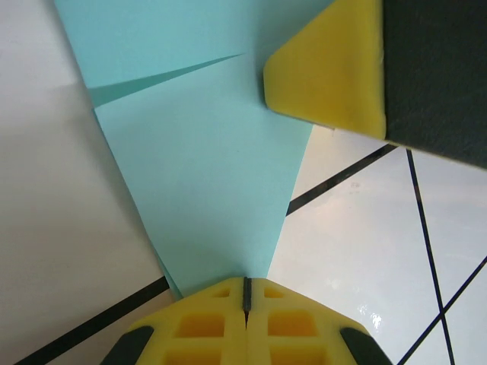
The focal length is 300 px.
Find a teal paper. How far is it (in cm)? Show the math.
Pixel: (208, 161)
Edges: (183, 75), (268, 268)
Span in pixels = √((268 - 183)² + (268 - 75)²) = 211 px
Real span ≈ 6.6 cm
Distance = focal length · real span / span in pixels = 300 · 6.6 / 211 = 9.4 cm
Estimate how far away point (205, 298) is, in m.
0.077
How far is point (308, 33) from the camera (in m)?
0.076
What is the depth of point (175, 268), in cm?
8.5
